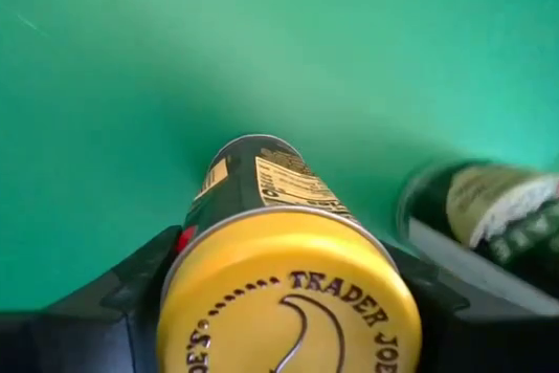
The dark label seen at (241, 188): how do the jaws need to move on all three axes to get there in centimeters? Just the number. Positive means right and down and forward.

[-0.9, -2.6, -1.9]

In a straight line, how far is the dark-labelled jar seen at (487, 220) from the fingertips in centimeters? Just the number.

9.5

